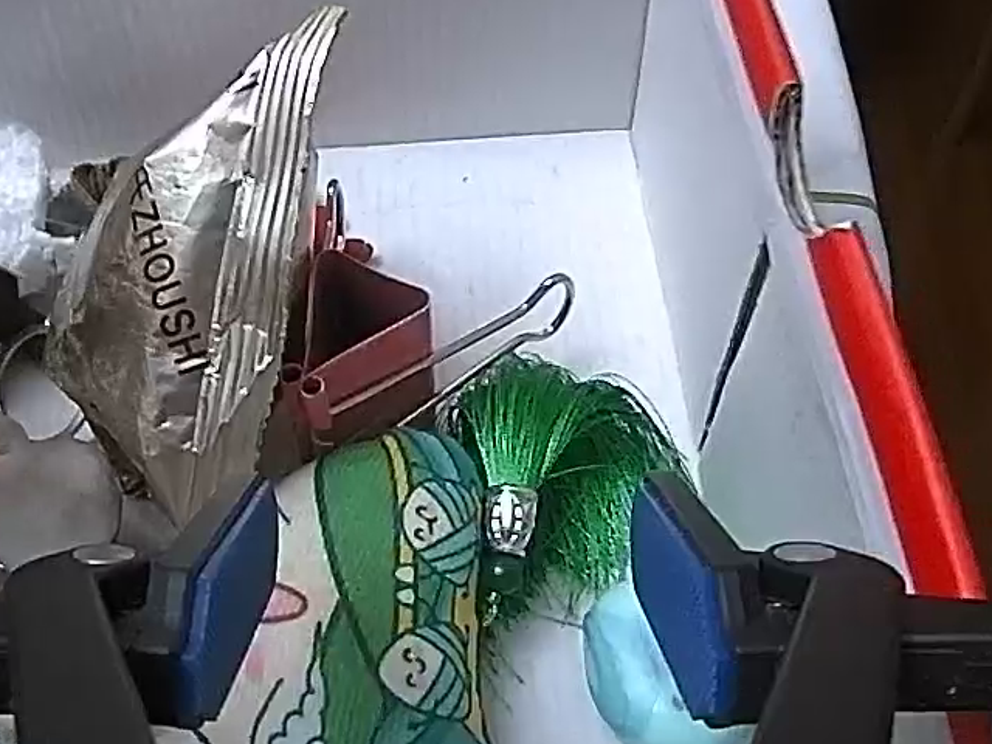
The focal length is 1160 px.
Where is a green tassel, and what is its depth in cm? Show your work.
Location: (547, 430)
Edges: (550, 362), (593, 595)
Size in the image = √((593 - 550)² + (595 - 362)²) = 237 px
Actual size ≈ 4.8 cm
Distance = focal length × actual size / size in the image = 1160 × 4.8 / 237 = 23.5 cm
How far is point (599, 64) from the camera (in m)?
0.29
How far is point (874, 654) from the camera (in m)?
0.08
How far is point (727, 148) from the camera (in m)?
0.21
